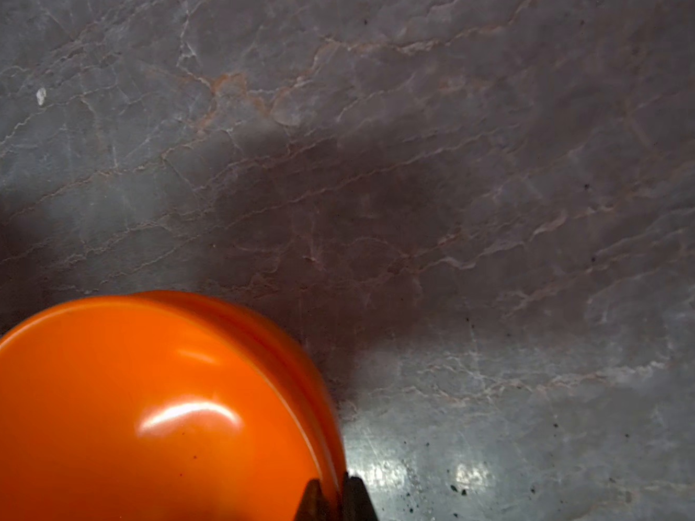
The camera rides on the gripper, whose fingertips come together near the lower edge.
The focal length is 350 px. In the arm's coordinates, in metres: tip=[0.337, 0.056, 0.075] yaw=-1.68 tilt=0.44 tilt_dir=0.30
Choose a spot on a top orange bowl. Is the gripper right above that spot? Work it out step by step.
Top orange bowl: at (128, 452)
Where the gripper would land: (332, 499)
Offset right in the picture: about -0.074 m
Offset up in the picture: about -0.001 m
Picture right, in the arm's axes = (cos(yaw), sin(yaw)) = (cos(-1.68), sin(-1.68)) = (-0.109, -0.994)
Picture up, in the arm's axes = (-sin(yaw), cos(yaw)) = (0.994, -0.109)
Move = offset right * picture right + offset up * picture up = -0.074 * (-0.109, -0.994) + (-0.001) * (0.994, -0.109) = (0.007, 0.074) m
Goal = tip + move = (0.337, 0.056) + (0.007, 0.074) = (0.344, 0.130) m
Distance to move = sqrt(0.007^2 + 0.074^2) = 0.074 m
Lined up (within 0.02 m)? 0.074 >= 0.02, so no
